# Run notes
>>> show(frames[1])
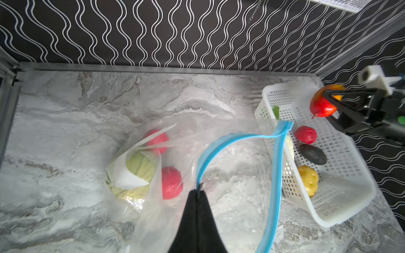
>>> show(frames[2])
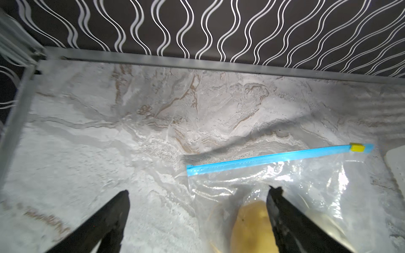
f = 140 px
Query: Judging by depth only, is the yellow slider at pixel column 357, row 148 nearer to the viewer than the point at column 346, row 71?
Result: yes
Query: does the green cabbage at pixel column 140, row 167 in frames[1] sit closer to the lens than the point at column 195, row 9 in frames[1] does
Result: yes
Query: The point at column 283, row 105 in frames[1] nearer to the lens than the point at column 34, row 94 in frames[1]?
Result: no
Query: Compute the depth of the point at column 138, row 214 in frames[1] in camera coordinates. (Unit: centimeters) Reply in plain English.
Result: It's 31.1 centimeters away.
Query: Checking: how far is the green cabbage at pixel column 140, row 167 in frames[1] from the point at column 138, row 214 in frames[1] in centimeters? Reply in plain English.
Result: My estimate is 11.5 centimeters.
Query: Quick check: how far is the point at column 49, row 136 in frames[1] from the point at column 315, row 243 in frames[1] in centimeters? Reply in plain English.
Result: About 73.4 centimeters.
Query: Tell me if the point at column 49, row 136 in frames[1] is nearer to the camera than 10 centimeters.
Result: no
